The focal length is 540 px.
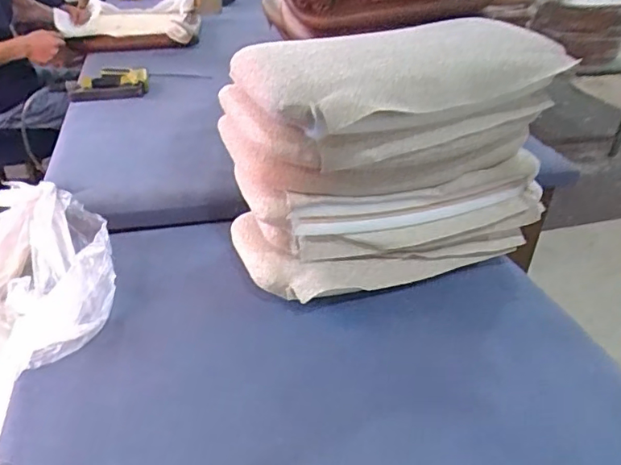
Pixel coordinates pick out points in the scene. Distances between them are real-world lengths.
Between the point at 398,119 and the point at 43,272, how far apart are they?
615mm

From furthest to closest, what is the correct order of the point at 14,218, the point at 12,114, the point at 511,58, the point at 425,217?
the point at 12,114 > the point at 14,218 > the point at 425,217 > the point at 511,58

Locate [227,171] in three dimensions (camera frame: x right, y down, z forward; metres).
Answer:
(-0.165, -0.121, 1.076)

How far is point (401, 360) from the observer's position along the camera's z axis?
27.02 inches

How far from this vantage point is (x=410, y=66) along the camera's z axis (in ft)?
2.120

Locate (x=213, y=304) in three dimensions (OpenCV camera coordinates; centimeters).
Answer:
(-14.6, 10.7, 81.1)

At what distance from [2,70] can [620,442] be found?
1.880 metres

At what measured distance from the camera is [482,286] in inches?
31.80

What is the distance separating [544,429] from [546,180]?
2.014 ft

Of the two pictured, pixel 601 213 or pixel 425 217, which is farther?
pixel 601 213

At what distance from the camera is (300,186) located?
696 millimetres

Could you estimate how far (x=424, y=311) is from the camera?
77.3cm

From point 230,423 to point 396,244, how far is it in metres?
0.340

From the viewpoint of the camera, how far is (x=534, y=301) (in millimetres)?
800

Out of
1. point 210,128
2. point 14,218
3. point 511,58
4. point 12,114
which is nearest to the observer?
point 511,58

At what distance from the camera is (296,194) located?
691mm

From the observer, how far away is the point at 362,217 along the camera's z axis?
29.47 inches

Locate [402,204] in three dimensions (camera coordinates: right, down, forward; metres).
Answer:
(0.128, -0.039, 0.757)

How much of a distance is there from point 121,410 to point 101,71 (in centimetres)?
121.3

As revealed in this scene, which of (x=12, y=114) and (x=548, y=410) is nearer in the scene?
(x=548, y=410)

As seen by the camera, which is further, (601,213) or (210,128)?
(601,213)

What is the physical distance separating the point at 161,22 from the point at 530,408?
181.9cm

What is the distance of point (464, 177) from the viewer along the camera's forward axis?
0.757 metres
